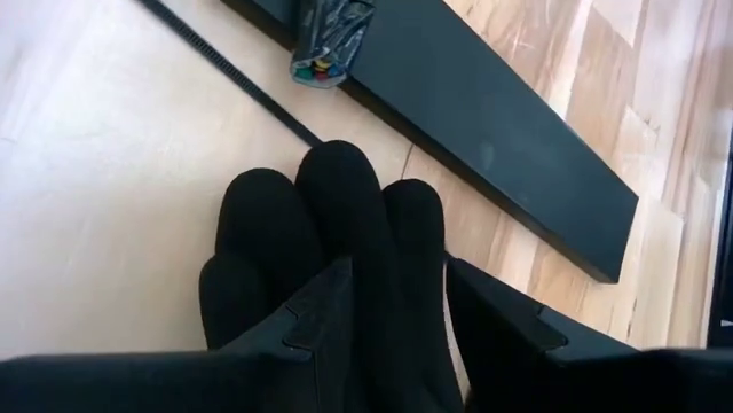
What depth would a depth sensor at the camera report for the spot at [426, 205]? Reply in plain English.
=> Roughly 12 centimetres from the viewpoint.
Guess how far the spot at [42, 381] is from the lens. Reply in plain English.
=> Roughly 3 centimetres.
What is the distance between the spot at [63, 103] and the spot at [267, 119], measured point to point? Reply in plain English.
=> Around 5 centimetres, point to point.
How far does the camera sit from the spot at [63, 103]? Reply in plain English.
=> 9 centimetres or so.
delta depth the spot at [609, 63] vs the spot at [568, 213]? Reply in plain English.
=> Roughly 4 centimetres farther from the camera.
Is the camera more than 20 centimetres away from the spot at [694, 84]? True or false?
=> True
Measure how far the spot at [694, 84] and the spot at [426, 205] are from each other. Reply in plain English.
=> roughly 29 centimetres
